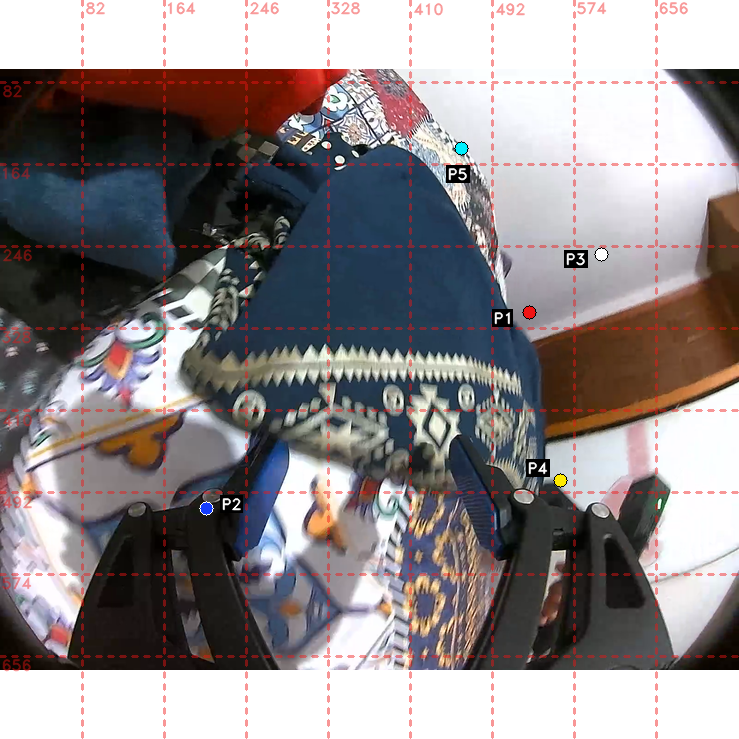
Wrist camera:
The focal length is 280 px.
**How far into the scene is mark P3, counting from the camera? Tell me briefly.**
Roughly 119.5 cm from the viewpoint.

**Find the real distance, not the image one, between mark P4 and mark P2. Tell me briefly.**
About 130.8 cm, straight-line.

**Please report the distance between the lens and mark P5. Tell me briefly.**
49.8 cm or so.

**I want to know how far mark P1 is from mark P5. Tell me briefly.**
roughly 163.0 cm

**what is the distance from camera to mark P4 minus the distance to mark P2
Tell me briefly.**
About 87.5 cm.

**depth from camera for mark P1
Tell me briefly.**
That's 181.5 cm.

